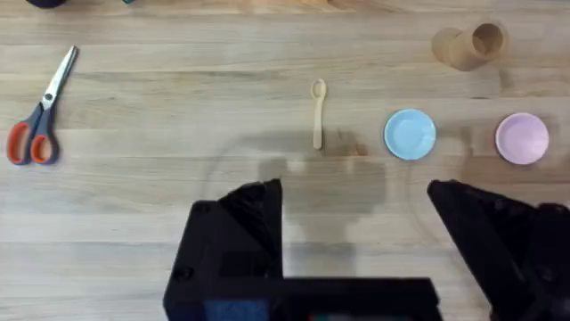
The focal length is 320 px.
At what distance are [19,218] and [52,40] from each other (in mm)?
293

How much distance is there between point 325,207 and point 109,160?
355 mm

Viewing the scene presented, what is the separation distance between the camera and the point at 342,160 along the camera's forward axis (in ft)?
1.695

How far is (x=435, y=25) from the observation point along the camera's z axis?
1.689 feet

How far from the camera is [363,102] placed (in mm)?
516

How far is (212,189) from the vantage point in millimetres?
521

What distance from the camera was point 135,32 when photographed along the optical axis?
0.524 metres

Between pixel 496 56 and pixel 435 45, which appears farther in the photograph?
pixel 435 45

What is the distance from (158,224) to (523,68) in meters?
0.630

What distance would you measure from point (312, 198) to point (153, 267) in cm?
27.9

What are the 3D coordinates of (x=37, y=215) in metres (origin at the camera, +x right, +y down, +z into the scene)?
(-0.397, 0.084, 0.527)

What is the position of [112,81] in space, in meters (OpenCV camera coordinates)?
(-0.275, -0.133, 0.524)

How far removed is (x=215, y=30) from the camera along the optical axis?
20.54 inches

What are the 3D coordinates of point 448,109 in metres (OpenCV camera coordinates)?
(0.263, -0.086, 0.513)

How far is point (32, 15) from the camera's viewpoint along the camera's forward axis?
52.7 cm

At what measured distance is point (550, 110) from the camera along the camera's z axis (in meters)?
0.510

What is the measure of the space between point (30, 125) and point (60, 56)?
0.393 ft

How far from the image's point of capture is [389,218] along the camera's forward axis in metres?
0.515

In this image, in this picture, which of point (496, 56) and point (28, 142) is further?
point (28, 142)

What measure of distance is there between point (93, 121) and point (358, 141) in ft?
1.402

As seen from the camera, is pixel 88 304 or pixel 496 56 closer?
pixel 496 56
